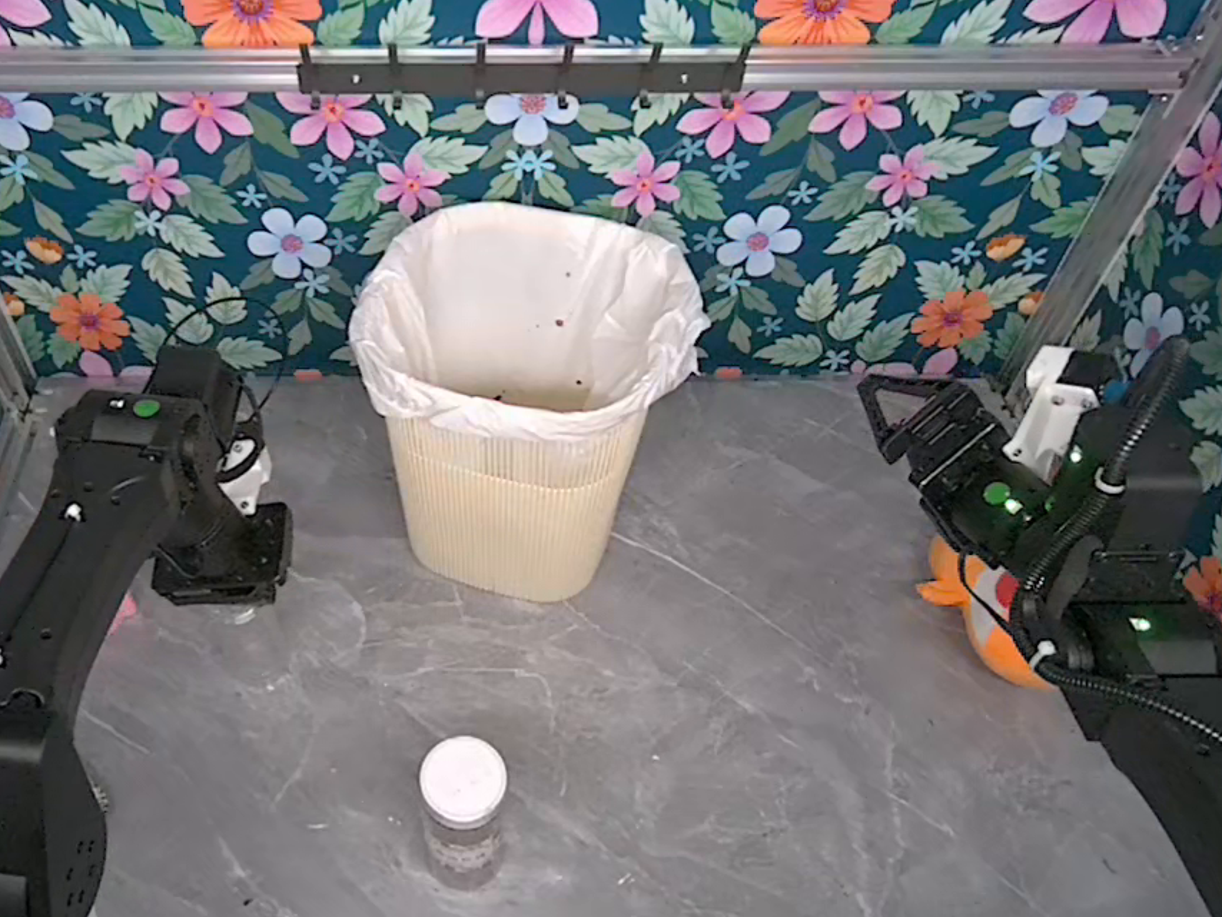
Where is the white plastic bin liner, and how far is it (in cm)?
(504, 318), 98.7 cm
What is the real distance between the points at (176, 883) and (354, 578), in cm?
32.6
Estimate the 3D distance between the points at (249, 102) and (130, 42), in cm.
11.5
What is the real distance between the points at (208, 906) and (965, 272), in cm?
99.4
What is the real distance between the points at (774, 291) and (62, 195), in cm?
76.5
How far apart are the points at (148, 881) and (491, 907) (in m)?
0.28
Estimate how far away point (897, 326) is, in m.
1.21
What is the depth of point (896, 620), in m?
1.03
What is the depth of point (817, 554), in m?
1.07
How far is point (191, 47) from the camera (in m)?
0.94
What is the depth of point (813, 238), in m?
1.12
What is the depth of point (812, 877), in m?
0.87
